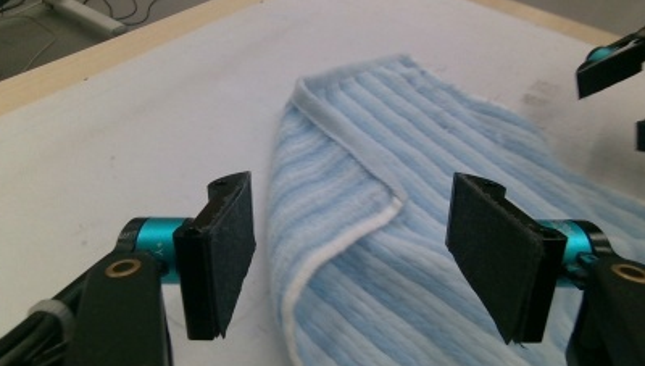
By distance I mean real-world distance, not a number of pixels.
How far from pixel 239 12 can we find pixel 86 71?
166mm

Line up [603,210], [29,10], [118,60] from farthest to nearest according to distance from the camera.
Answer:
[29,10], [118,60], [603,210]

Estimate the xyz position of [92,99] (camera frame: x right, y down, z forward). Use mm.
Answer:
(-173, -63, 258)

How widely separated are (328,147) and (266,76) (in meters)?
0.10

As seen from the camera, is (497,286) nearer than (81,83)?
Yes

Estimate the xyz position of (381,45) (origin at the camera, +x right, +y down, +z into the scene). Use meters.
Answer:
(0.060, -0.139, 0.353)

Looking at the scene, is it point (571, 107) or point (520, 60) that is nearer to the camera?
point (571, 107)

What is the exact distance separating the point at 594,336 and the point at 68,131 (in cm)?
28.9

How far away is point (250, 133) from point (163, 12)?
1.70 m

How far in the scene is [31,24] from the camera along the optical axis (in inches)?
56.35

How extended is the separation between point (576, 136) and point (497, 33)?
173mm

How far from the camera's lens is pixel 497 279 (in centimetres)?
8.0

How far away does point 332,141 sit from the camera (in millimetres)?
254

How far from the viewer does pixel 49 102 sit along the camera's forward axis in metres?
0.25

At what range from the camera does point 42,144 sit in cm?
22.5

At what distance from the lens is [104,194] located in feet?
0.67

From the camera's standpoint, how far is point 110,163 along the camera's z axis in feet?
0.72

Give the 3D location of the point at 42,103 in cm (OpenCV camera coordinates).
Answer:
(-20.5, -5.8, 24.9)

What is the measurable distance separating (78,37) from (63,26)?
0.13 metres

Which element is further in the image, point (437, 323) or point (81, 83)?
point (81, 83)

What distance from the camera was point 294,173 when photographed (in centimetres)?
23.0

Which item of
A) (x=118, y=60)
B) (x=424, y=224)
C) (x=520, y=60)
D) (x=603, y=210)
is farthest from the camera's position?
(x=520, y=60)

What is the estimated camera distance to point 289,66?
311 millimetres
